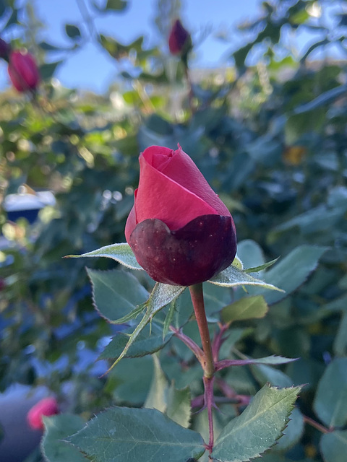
Length of the straight line joining the green leaf at <136, 437> and the rose bud at <178, 221>? A rough figure will do. -> Measured point to point, the green leaf at <136, 437> and the rose bud at <178, 221> are 71 mm apart.
Which one is closer to the lens, the reddish stem at <207, 356> or the dark red bud in background at <23, 71>, in this image? -> Checking the reddish stem at <207, 356> against the dark red bud in background at <23, 71>, the one with less depth is the reddish stem.
Could you estimate how far the green leaf at <136, 437> is from the camera? A rough figure will do. -> By my estimate, the green leaf at <136, 437> is 153 mm from the camera.
650 mm: is the spot at pixel <268, 34> farther than that from the camera? Answer yes or no. -> no
What is the distance between the camera and the rose bud at <178, 221>? A rough figure will do. -> From the lens, the rose bud at <178, 221> is about 134 mm away.
How far is the spot at pixel <280, 341> from where the picture was taken? A rough figure will do. -> The distance between the camera and the spot at pixel <280, 341> comes out to 290 mm.
320 mm: is the spot at pixel <110, 300> farther than that from the camera? Answer yes or no. -> no
Compute the depth of the spot at pixel <22, 285> in camera coordinates. A rough figure will do. -> The camera depth at the spot at pixel <22, 285> is 465 mm.
